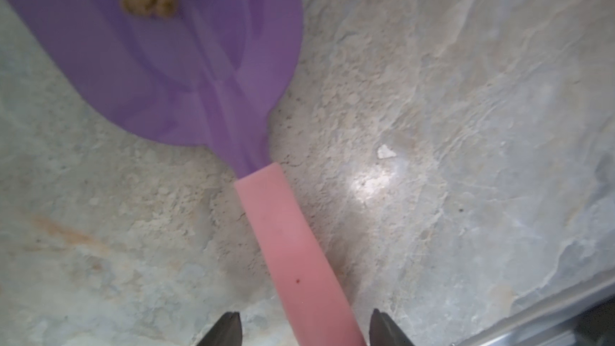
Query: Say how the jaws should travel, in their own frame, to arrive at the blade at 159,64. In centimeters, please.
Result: left by 4.8cm, up by 8.6cm and forward by 2.5cm
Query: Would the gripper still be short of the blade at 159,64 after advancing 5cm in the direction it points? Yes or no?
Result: no
